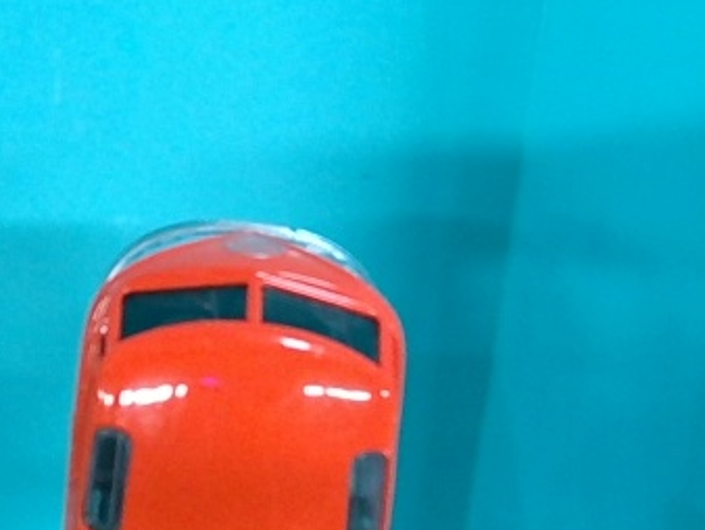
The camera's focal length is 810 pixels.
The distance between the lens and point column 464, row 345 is twenty-four centimetres.
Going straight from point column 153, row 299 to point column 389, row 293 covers thirteen centimetres.
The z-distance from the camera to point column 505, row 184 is twenty-three centimetres.
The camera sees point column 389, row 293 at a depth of twenty-three centimetres.
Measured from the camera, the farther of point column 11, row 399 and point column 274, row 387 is point column 11, row 399.
